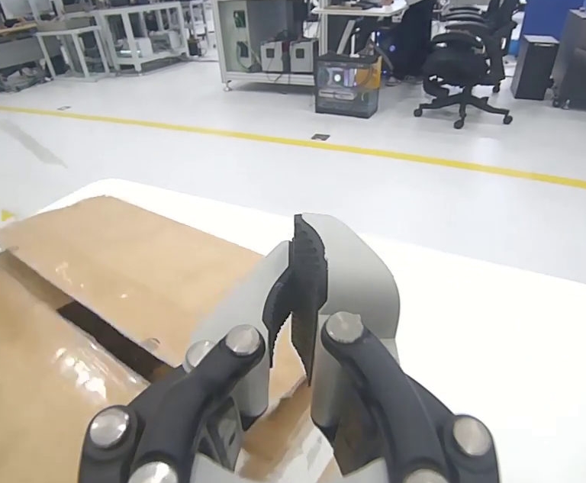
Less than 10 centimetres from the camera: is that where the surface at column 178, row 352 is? no
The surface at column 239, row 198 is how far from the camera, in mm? I'd say 1967 millimetres.
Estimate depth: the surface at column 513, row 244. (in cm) The depth is 151.4 centimetres.
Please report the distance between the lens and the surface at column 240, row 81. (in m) Roughly 3.893 metres.
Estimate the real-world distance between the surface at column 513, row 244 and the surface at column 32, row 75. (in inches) My estimate is 222.6 inches.
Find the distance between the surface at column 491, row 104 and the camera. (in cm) About 291.1 centimetres from the camera.
